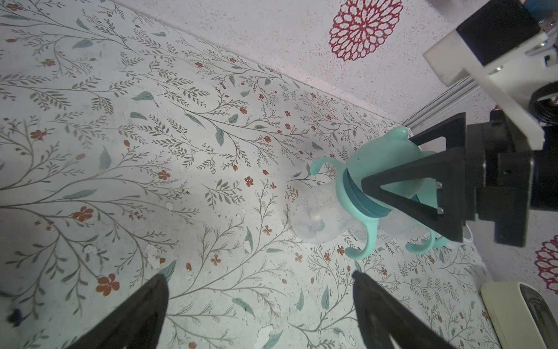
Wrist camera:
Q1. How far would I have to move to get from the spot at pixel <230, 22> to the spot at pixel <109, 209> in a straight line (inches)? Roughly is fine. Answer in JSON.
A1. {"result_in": 17}

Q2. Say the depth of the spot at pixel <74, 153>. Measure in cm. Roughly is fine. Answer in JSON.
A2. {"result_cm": 23}

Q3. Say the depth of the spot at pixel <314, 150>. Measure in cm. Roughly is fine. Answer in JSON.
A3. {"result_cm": 42}

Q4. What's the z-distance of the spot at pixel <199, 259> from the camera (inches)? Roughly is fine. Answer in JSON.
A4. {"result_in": 9}

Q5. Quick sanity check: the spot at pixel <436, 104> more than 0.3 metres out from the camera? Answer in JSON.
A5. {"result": true}

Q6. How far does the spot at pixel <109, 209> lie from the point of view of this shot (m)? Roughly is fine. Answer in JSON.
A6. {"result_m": 0.22}

